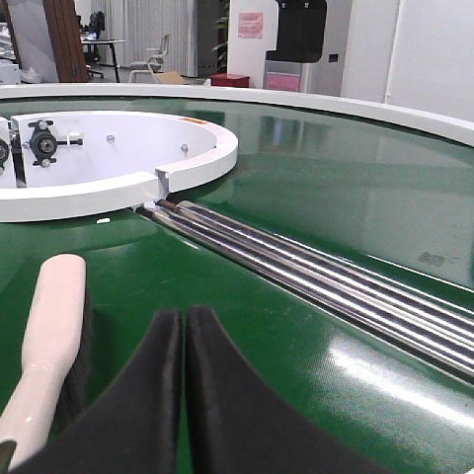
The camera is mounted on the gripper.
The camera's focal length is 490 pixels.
The forward distance from the fingertips along the gripper's pointing direction to the broom at column 51, row 335 is 6.6 inches.
To center on the broom at column 51, row 335, the arm must translate left.
